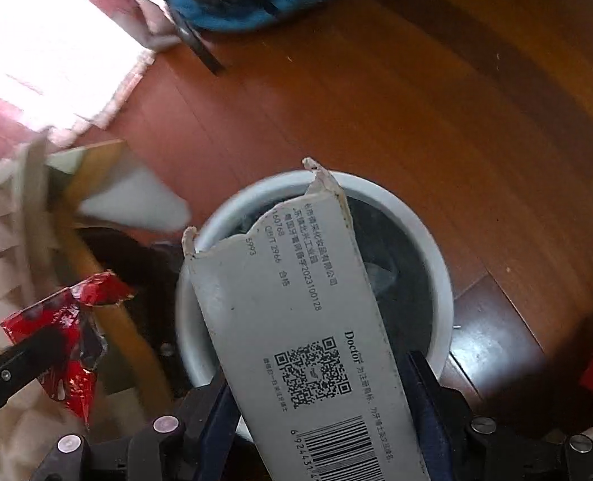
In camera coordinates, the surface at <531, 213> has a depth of 0.46 m.
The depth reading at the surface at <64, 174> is 0.41 m.
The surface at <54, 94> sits 0.70 m from the camera.
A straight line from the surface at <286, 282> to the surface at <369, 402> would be 0.04 m long.
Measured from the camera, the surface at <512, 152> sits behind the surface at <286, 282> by 0.38 m.
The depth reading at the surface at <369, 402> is 0.09 m.
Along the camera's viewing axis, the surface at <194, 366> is 0.31 m out.
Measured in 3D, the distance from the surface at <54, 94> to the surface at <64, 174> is 0.53 m.
